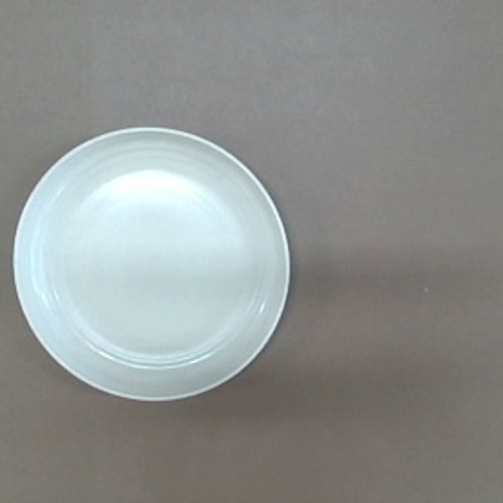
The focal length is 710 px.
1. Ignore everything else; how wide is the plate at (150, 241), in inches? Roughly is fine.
Somewhere near 8 in.
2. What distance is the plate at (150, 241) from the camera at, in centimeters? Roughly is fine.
Estimated at 52 cm.
